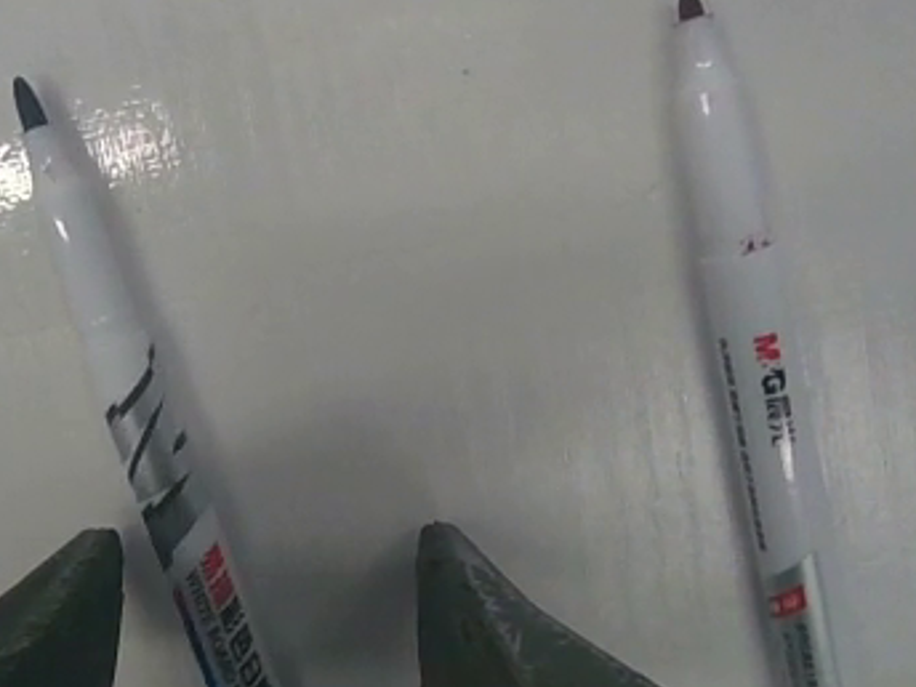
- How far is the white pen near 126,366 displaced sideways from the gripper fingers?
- 1.9 cm left to line up with the white pen near 126,366.
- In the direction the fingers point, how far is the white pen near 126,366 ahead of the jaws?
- It's 1.7 cm.
